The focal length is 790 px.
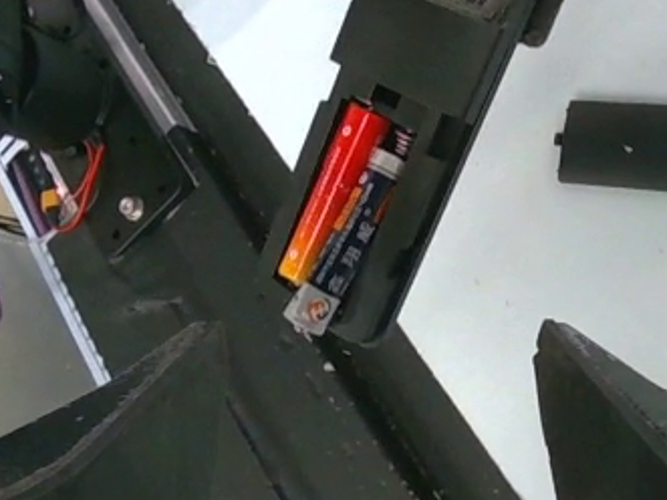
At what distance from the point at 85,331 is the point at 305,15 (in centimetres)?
22.5

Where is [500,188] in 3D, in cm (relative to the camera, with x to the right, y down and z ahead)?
(8.0, -3.0, 37.4)

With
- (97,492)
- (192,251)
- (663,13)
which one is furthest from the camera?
(192,251)

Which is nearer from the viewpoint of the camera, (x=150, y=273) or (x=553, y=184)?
(x=553, y=184)

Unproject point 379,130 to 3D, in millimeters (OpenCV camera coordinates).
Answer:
(10, -26, 169)

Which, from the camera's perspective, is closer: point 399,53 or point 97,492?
point 97,492

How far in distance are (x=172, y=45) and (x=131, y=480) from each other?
0.430 metres

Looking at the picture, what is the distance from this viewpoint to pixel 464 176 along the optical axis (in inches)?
15.11

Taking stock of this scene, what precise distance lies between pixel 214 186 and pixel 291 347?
0.343 ft

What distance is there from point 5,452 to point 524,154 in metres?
0.317

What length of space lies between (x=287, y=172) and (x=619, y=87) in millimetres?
180

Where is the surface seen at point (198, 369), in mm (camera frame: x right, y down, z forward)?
(-22, 20, 130)

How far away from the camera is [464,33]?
15.8 cm

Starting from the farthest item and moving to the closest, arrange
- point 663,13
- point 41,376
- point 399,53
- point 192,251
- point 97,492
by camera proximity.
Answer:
point 41,376, point 192,251, point 663,13, point 399,53, point 97,492

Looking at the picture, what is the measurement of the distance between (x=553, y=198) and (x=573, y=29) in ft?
0.270

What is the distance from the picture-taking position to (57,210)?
1.638 ft

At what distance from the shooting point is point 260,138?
1.476ft

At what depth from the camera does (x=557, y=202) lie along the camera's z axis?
360 millimetres

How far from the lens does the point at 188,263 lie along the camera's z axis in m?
0.449

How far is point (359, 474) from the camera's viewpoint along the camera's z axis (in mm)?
385

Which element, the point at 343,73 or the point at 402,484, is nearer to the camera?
the point at 343,73

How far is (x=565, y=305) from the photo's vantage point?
13.88 inches

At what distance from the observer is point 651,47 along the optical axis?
1.144ft
